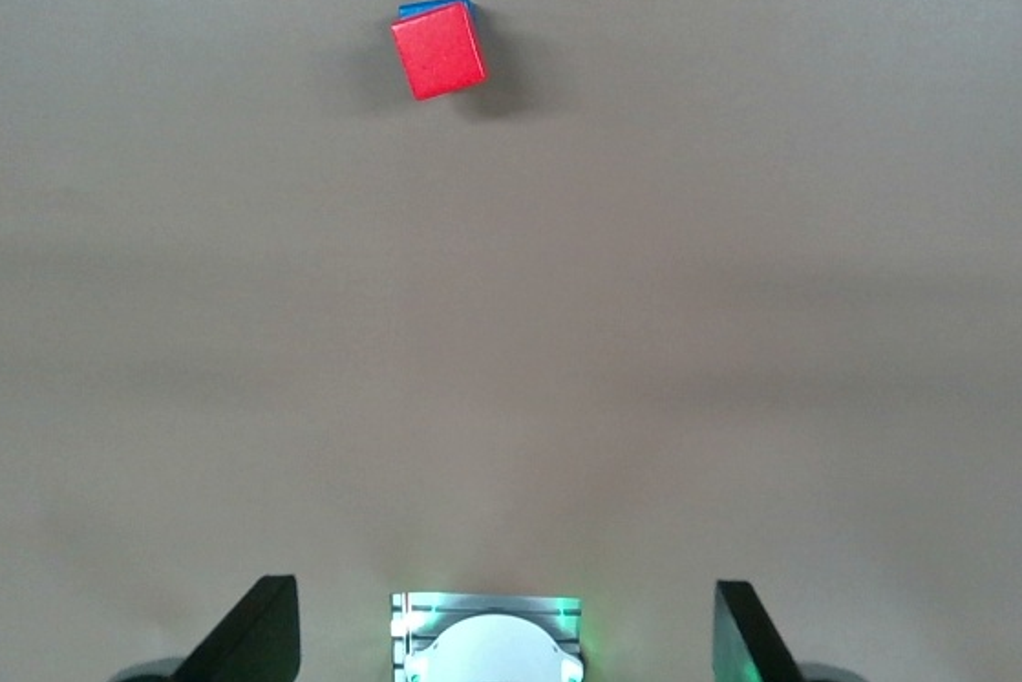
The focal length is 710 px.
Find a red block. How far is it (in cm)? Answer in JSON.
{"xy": [436, 41], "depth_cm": 45.4}
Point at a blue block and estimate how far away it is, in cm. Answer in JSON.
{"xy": [406, 10], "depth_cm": 48.8}
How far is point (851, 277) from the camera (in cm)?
61.3
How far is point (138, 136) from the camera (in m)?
0.553
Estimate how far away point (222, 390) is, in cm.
63.0
